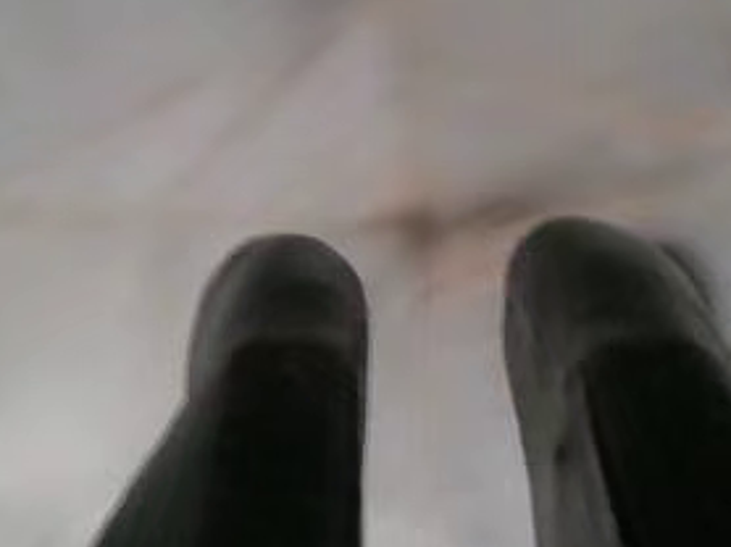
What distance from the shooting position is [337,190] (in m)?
0.673

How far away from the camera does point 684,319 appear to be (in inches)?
3.07

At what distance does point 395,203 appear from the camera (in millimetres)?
667

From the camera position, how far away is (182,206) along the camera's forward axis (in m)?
0.699

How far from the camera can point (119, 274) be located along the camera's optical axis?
71.3 centimetres

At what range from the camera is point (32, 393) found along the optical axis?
736 millimetres

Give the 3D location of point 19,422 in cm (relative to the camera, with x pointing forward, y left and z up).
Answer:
(74.2, 23.8, -10.3)

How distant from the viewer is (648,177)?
641mm

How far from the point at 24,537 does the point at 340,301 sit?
0.723 meters

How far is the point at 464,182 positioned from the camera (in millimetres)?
659

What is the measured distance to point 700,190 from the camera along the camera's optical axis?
2.089ft

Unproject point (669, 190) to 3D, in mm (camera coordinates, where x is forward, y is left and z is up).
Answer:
(640, -182, 49)

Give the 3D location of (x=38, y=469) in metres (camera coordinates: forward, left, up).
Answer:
(0.741, 0.225, -0.135)

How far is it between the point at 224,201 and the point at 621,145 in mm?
251
